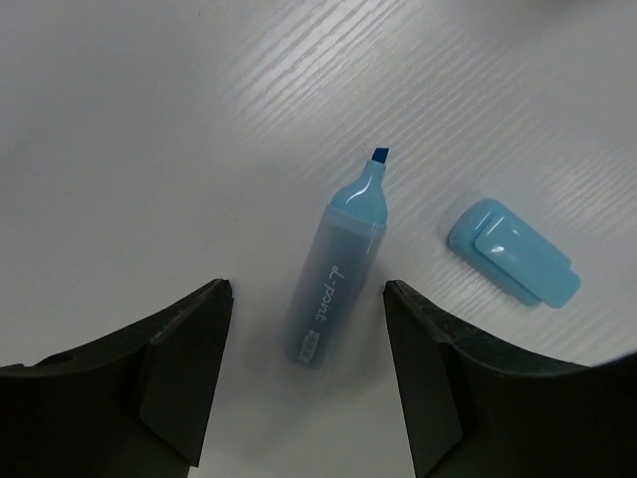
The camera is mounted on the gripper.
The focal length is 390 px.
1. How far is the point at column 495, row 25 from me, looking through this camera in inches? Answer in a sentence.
The range from the camera to the point at column 495, row 25 is 5.3 inches.
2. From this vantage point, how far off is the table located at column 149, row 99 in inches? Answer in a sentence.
The table located at column 149, row 99 has a depth from the camera of 5.5 inches.
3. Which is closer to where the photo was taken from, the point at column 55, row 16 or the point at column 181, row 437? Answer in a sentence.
Of the point at column 55, row 16 and the point at column 181, row 437, the shallower in depth is the point at column 181, row 437.
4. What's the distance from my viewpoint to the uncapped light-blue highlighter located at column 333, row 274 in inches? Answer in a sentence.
The camera sees the uncapped light-blue highlighter located at column 333, row 274 at a depth of 5.4 inches.
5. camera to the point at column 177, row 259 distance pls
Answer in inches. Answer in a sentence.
The depth of the point at column 177, row 259 is 5.8 inches.
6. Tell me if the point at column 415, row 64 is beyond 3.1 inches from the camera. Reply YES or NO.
YES.
